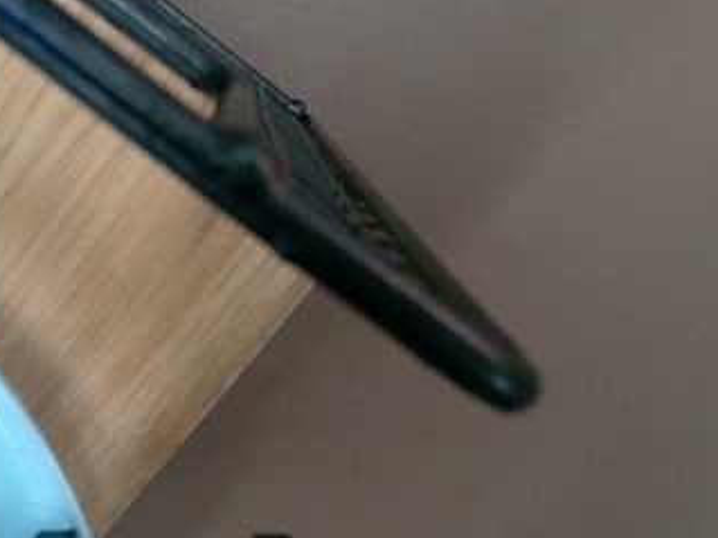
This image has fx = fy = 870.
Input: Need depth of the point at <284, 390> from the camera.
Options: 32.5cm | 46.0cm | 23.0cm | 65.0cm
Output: 32.5cm
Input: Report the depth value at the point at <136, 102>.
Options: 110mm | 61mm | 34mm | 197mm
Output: 61mm
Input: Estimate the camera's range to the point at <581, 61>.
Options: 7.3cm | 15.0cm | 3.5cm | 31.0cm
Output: 31.0cm
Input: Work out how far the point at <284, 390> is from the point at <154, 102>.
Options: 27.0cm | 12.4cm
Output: 27.0cm
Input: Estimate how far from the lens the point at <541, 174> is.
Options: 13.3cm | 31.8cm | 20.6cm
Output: 31.8cm
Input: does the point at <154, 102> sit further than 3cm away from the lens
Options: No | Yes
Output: Yes
